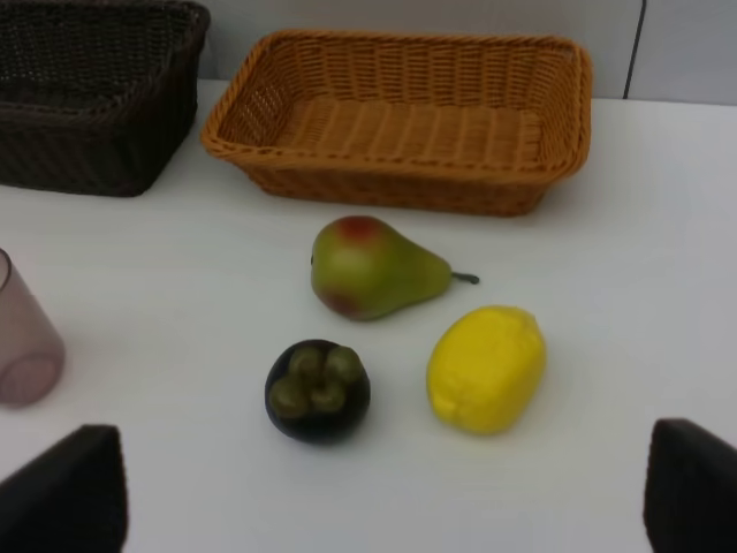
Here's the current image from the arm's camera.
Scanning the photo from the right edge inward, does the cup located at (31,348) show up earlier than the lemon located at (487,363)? no
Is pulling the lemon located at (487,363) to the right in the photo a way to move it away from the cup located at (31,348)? yes
